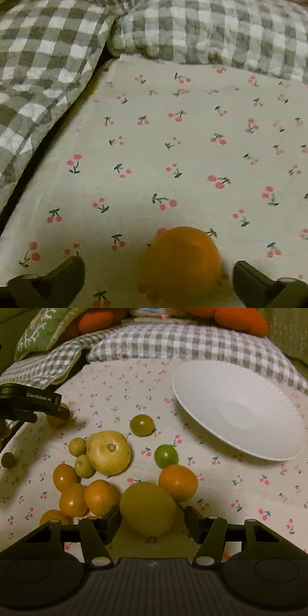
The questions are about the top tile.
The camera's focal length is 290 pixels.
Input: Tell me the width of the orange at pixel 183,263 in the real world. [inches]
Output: about 1.6 inches
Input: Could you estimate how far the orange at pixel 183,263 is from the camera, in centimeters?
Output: about 14.4 centimeters
